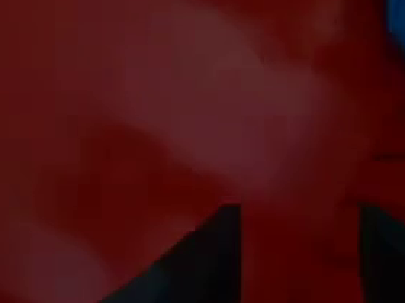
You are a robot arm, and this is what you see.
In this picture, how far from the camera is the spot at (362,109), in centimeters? That's 22.6 centimetres.
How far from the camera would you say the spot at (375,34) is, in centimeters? 23.2 centimetres.
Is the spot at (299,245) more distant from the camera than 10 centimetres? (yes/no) yes
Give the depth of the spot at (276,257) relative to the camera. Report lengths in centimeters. Close to 21.7 centimetres.
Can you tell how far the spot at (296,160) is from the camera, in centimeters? Roughly 22.4 centimetres.
